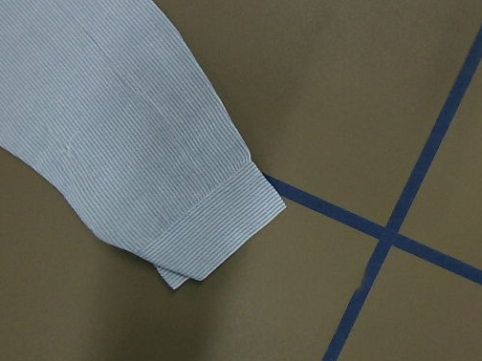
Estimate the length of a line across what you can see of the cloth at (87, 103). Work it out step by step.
Physical size ≈ 14.7 cm
Edge pixels: (22, 160), (174, 28)
Size in the image = sqrt((174 - 22)^2 + (160 - 28)^2) = 201 px
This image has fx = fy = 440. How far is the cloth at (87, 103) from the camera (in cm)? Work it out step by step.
Distance from the camera = focal length * physical size / size in the image = 440 * 14.7 / 201 = 32.2 cm
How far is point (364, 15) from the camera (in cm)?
31.4
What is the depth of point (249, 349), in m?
0.331
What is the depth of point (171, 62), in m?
0.318
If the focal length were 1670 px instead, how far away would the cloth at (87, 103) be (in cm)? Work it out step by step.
Distance from the camera = focal length * physical size / size in the image = 1670 * 14.7 / 201 = 122.1 cm
